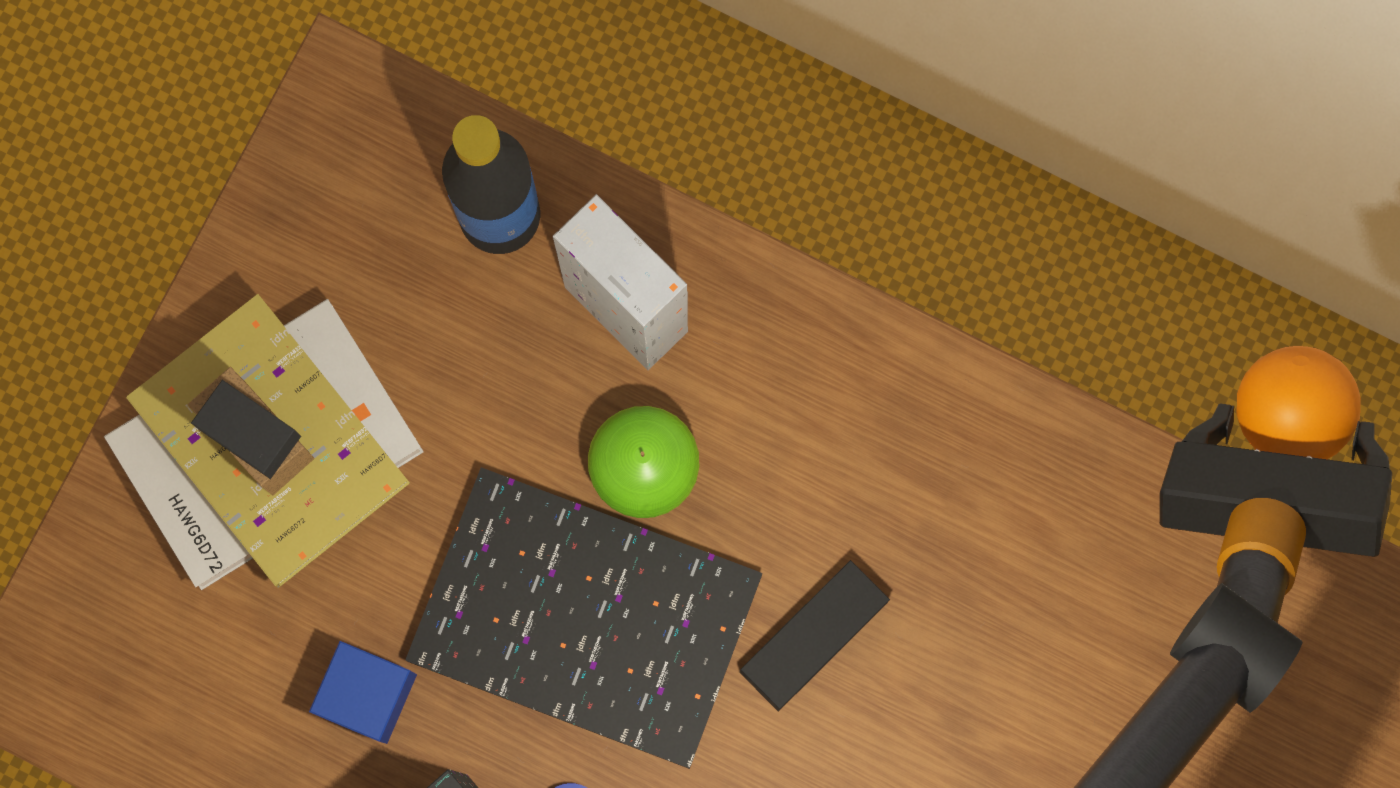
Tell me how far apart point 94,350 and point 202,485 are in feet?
2.728

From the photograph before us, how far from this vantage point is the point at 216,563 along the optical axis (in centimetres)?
202.0

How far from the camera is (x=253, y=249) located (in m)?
2.080

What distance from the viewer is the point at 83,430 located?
278.8 centimetres

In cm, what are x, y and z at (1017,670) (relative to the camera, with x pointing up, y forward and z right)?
(-19.7, 203.4, 22.7)

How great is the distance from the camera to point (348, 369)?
6.699ft

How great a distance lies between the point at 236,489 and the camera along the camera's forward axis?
201.2 cm

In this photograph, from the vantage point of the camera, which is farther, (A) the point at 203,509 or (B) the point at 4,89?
(B) the point at 4,89

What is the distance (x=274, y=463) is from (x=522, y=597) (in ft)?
0.687

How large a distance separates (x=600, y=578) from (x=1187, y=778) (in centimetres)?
44.0

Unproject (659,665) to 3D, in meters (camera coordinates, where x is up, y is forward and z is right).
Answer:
(-0.192, 2.015, -0.029)

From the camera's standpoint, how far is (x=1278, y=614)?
177.1 cm

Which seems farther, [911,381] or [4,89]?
[4,89]

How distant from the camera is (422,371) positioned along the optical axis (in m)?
2.067

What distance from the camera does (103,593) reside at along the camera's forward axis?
2042 millimetres

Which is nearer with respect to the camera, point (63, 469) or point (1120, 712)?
point (1120, 712)

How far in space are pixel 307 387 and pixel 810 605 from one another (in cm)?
38.9
